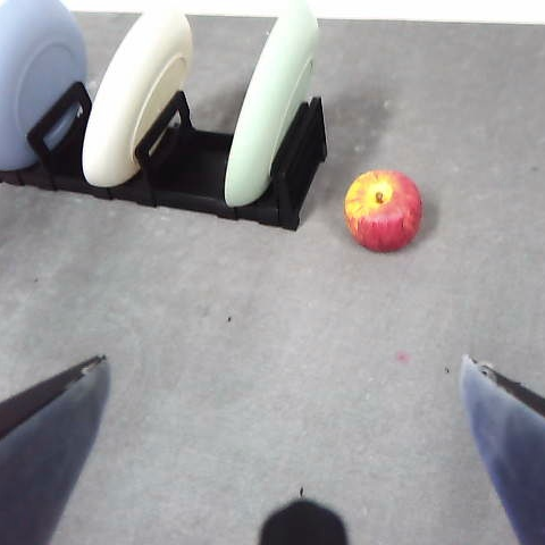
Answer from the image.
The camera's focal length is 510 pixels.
State whether the apple appears left or right of the gripper. Return JSON.
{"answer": "right"}
How far in front of the tool tip does the apple sit along the gripper's axis, ignoring sideways offset? (in centimetres) Return JSON.
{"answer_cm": 32.3}
